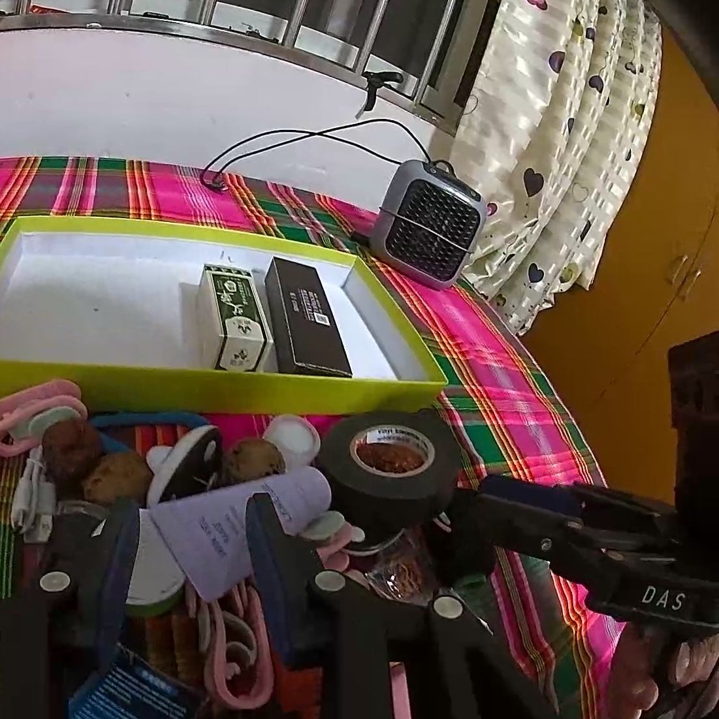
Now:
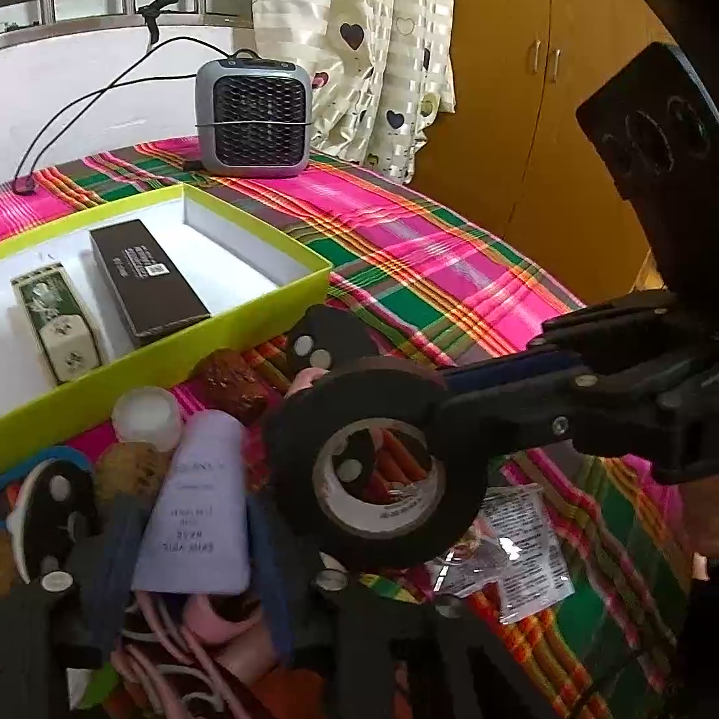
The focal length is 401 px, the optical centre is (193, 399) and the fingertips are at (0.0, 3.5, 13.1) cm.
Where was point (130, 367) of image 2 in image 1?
[277, 385]
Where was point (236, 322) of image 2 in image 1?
[369, 392]
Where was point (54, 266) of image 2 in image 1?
[244, 273]
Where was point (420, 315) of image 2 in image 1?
[489, 452]
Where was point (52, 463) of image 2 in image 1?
[212, 429]
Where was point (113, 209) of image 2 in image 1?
[292, 247]
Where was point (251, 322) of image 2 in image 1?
[376, 398]
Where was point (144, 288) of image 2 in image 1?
[308, 329]
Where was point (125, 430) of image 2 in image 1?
[275, 438]
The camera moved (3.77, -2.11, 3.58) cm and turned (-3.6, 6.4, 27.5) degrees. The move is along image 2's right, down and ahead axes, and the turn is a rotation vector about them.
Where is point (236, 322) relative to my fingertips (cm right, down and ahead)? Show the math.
In image 1: (369, 392)
Lens distortion: too large to triangulate
Depth ≈ 18.0 cm
Right of the camera = (x − centre x) × depth ÷ focal length = (236 − 193) × 18.0 ÷ 401 = 1.9 cm
Down from the camera = (y − centre y) × depth ÷ focal length = (322 − 399) × 18.0 ÷ 401 = -3.5 cm
From the fingertips = (right, down, depth) − fingertips = (1.9, -3.5, 18.0) − (0.0, 3.5, 13.1) = (1.9, -7.0, 4.9) cm
Would closing now pinch that exact spot? no
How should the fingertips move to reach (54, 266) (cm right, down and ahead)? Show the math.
In image 1: (244, 273)
Lens distortion: too large to triangulate
Depth ≈ 19.9 cm
Right of the camera ≈ -7.5 cm
Down from the camera ≈ -7.2 cm
From the fingertips = (right, down, depth) − fingertips = (-7.5, -7.2, 19.9) − (0.0, 3.5, 13.1) = (-7.5, -10.7, 6.8) cm
Would closing now pinch that exact spot? no
